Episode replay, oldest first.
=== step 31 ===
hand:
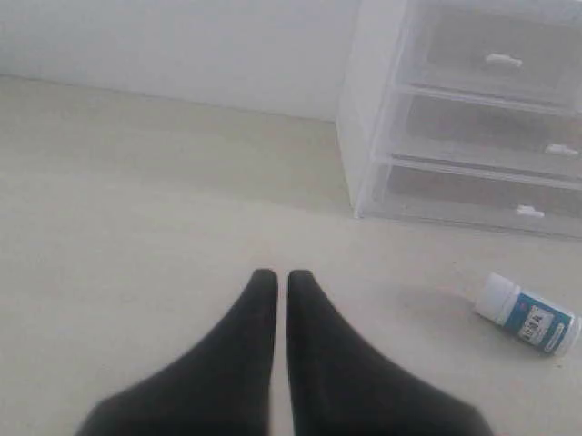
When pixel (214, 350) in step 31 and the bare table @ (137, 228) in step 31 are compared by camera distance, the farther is the bare table @ (137, 228) in step 31.
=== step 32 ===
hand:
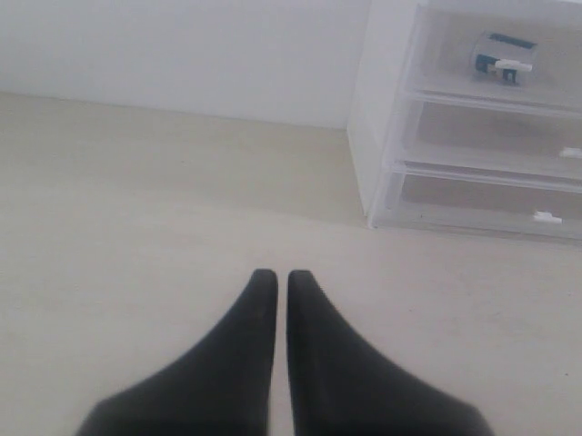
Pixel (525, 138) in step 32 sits 434mm from the camera.
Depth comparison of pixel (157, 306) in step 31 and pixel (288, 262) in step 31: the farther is pixel (288, 262) in step 31.
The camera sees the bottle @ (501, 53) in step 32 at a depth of 387mm.
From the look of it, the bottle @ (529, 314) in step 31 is 345mm from the camera.
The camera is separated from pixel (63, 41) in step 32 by 600mm.
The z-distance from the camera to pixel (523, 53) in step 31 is 386mm.
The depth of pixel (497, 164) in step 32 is 441mm.
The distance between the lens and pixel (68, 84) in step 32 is 632mm.
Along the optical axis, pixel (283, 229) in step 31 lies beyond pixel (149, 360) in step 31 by 137mm.
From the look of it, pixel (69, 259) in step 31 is 359mm from the camera.
